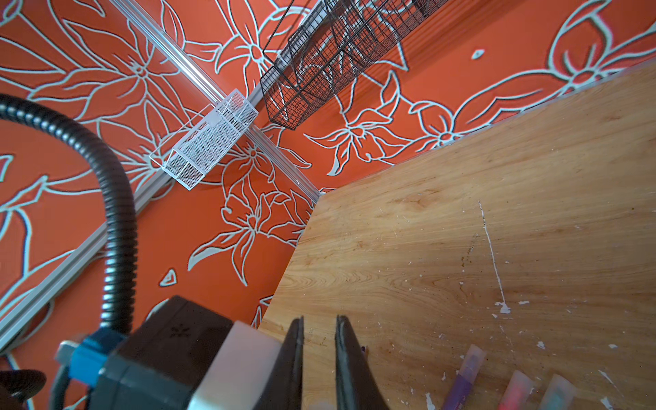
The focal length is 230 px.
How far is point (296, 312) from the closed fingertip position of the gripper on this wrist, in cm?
50.8

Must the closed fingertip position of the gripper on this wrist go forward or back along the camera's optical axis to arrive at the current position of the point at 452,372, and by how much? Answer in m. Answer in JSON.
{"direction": "forward", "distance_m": 0.184}

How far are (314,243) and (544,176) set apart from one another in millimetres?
529

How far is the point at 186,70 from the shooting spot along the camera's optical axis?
0.710m

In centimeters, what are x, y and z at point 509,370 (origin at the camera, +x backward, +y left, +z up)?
(-24.4, -20.2, -17.2)

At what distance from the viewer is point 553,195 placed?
1.049 ft

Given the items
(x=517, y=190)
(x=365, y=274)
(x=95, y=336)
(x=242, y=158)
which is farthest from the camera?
(x=242, y=158)

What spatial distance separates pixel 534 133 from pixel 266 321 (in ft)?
2.305

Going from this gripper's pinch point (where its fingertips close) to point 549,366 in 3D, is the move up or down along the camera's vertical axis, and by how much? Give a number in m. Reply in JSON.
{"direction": "down", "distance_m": 0.105}

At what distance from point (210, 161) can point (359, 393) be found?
0.593m

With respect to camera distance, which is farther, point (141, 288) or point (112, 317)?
point (141, 288)

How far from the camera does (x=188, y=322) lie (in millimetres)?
78

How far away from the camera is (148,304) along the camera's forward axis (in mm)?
532

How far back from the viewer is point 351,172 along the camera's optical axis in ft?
2.572

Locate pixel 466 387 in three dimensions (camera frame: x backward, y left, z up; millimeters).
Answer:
(-253, -161, -195)

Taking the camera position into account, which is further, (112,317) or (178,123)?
(178,123)

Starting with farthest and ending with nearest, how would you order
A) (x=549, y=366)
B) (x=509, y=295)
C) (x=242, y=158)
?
1. (x=242, y=158)
2. (x=509, y=295)
3. (x=549, y=366)

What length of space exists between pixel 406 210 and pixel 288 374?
1.600 ft

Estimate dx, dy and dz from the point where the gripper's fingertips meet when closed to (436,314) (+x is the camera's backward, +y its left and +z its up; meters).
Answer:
(-0.236, -0.168, -0.106)

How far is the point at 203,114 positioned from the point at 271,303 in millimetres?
577

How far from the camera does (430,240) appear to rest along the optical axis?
16.36 inches

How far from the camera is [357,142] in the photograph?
693 millimetres

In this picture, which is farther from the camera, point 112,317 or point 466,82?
point 466,82

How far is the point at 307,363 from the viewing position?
69mm

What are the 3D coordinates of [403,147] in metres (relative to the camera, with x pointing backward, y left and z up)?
(-0.642, -0.231, 0.133)

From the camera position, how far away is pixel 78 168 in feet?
1.665

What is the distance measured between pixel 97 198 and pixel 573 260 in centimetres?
83.4
